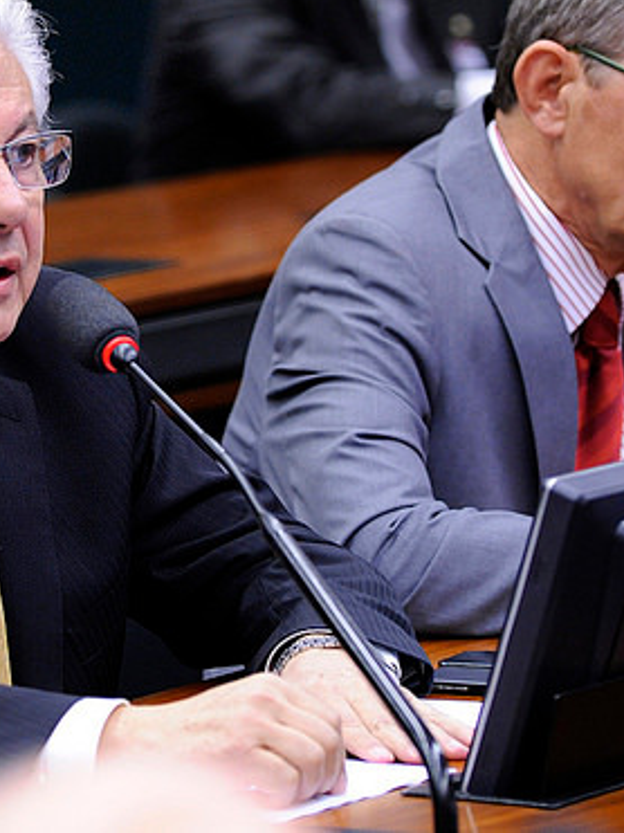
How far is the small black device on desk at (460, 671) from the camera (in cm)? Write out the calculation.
Edge pixels: (433, 674), (492, 673)
Actual size ~ 5.0 cm
Size in pixels = sqrt((492 - 433)**2 + (674 - 673)**2) = 59 px
Focal length ~ 4380 px
Depth = focal length * actual size / size in pixels = 4380 * 5.0 / 59 = 371.2 cm
